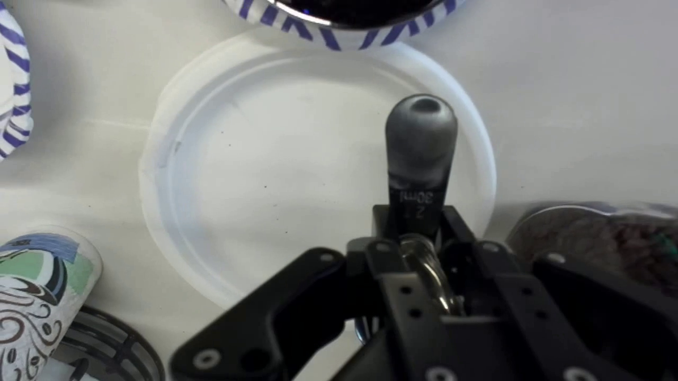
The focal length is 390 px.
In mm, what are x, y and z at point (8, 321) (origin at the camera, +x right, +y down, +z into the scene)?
(-180, 70, 211)

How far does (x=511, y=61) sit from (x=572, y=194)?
0.11 m

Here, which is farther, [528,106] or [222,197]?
[222,197]

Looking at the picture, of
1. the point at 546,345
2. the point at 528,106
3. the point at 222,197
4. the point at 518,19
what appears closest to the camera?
the point at 546,345

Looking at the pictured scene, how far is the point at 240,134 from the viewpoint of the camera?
9.51 inches

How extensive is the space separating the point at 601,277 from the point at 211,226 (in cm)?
23.2

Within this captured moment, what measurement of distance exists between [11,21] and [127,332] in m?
0.25

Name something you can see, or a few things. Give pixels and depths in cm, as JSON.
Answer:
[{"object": "silver spoon", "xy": [422, 139], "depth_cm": 14.7}]

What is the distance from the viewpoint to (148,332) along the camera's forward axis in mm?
334

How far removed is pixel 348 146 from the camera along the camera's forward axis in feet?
0.81

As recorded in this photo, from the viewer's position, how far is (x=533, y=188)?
0.26 m

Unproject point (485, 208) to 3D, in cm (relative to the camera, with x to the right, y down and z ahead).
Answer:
(9.2, 1.1, 24.9)

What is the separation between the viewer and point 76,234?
11.07 inches

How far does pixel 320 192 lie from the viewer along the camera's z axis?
26.3 centimetres

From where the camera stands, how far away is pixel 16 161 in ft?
0.83

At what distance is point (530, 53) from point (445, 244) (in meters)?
0.14

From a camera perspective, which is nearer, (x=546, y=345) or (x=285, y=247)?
(x=546, y=345)

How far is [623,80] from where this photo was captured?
0.748 ft
